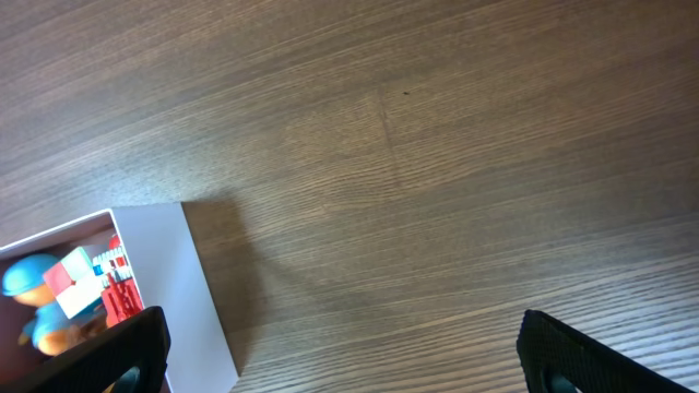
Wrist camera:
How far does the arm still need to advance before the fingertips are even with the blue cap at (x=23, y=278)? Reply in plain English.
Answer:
Moving straight along its axis, the tool tip reaches the level of the blue cap at (x=23, y=278) after 19.3 cm.
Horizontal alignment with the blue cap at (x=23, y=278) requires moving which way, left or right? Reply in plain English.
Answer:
The blue cap at (x=23, y=278) is positioned to the gripper's left.
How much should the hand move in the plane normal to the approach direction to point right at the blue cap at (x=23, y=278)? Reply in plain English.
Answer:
The in-plane displacement from the gripper axis to the blue cap at (x=23, y=278) amounts to 30.4 cm left and 13.7 cm down.
